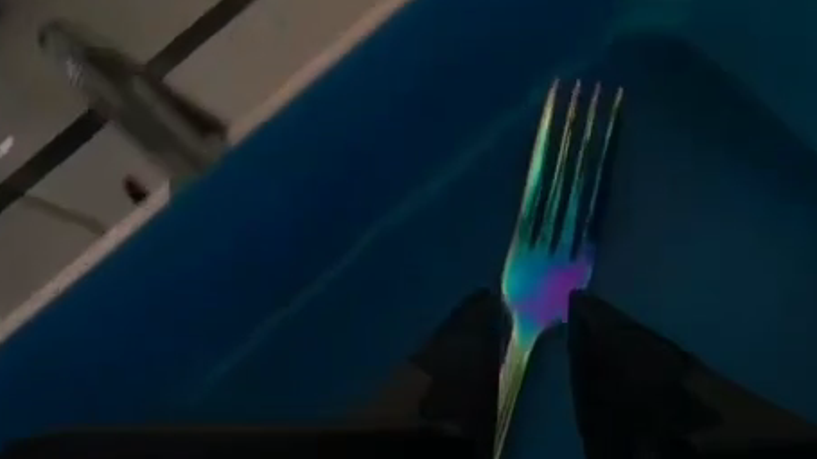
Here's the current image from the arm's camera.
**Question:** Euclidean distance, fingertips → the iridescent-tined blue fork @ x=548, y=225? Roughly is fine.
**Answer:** 3 inches

